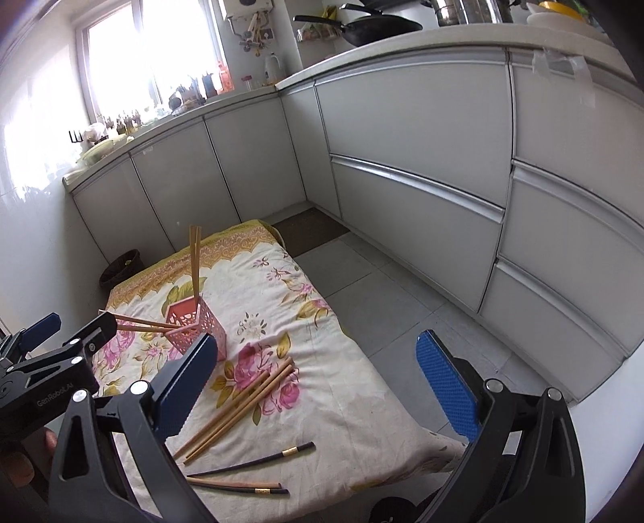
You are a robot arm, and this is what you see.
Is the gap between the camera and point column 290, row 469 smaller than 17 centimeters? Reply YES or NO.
NO

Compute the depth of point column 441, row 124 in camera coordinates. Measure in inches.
around 16.9 inches

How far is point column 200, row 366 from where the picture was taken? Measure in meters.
around 0.090 meters

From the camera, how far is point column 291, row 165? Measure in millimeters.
around 1276 millimeters

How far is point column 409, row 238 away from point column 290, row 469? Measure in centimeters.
around 70.2 centimeters

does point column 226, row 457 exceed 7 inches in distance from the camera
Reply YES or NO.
YES

